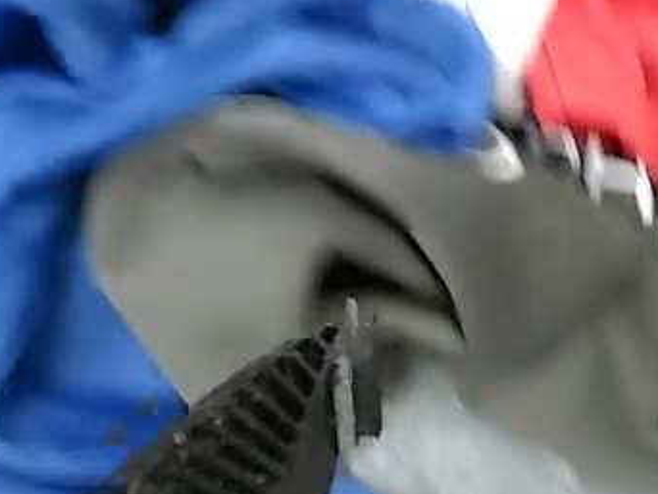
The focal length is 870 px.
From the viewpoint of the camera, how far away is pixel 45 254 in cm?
21.6

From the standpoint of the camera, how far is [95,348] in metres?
0.22

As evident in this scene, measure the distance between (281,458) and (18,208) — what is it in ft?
0.43

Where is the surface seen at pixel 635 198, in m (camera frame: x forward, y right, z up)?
(0.208, 0.075, 0.012)

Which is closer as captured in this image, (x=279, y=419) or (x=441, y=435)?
(x=279, y=419)

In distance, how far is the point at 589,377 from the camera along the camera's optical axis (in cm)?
21.9

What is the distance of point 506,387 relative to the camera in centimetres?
21.8

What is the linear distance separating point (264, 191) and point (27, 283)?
0.200 feet

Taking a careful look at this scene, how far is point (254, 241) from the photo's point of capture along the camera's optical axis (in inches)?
7.74

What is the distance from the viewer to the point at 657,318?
22.0 cm

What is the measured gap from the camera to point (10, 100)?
0.654 ft

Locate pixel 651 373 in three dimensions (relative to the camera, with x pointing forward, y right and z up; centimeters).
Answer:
(22.1, 8.3, -3.3)

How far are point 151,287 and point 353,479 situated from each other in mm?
82

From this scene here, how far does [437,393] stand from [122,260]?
0.09m

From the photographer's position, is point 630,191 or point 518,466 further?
point 518,466

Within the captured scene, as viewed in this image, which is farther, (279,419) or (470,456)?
(470,456)

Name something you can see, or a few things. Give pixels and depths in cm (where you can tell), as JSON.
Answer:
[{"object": "olive shirt", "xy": [551, 260]}, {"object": "blue shirt", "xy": [14, 123], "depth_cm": 19.9}]

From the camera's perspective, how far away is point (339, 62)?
0.629 feet
